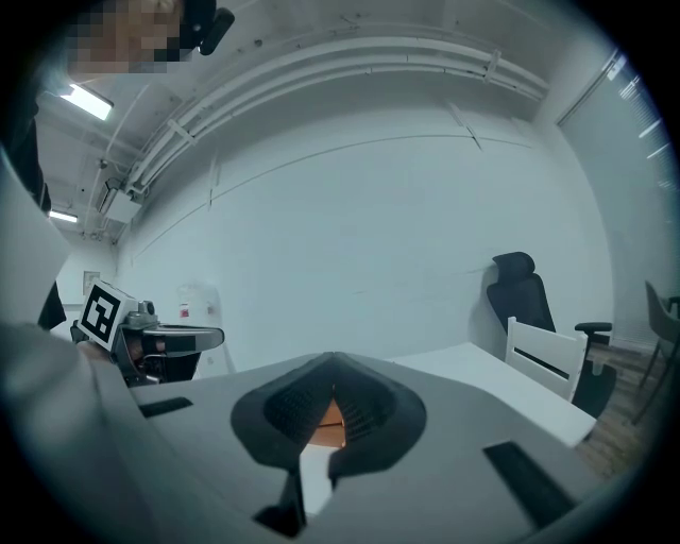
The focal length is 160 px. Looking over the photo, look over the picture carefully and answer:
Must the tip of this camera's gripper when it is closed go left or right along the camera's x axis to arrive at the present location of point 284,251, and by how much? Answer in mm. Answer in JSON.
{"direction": "left", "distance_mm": 360}

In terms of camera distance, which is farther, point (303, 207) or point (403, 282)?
point (303, 207)

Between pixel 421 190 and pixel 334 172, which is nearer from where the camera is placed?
pixel 421 190

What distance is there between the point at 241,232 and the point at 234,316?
0.655m

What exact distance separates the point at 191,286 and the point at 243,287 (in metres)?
0.461

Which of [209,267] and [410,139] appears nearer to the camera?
[410,139]

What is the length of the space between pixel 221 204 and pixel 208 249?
0.424 meters

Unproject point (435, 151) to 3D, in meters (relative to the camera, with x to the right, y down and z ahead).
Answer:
(0.725, -0.912, 0.929)

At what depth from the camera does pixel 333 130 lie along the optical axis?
1100 mm

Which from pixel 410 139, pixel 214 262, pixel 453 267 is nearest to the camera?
pixel 453 267

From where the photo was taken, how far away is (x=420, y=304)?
871 millimetres

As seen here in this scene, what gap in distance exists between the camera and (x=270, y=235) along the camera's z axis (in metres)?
1.077

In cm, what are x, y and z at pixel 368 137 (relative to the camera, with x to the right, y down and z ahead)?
(23.1, -105.7, 102.7)

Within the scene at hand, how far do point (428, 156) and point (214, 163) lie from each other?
7.014ft

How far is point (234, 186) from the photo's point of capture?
121.0 cm

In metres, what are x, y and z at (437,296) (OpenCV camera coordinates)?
(0.583, 0.145, 0.857)

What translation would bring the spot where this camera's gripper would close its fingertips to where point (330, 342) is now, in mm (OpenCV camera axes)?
(-40, 379, 832)

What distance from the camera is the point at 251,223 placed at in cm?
112.1

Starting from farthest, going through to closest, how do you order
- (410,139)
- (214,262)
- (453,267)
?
(214,262)
(410,139)
(453,267)

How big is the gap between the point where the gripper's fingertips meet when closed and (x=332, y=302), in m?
0.863

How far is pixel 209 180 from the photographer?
4.282 ft

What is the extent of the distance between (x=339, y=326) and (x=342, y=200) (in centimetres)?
80.9

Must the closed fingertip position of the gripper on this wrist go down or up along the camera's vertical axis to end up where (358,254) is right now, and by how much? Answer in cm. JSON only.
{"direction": "up", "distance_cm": 16.2}

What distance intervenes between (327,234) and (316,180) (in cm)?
43.7

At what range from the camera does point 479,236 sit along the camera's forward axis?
2.737 feet

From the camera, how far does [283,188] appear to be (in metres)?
1.099

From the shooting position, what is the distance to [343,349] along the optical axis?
36.29 inches
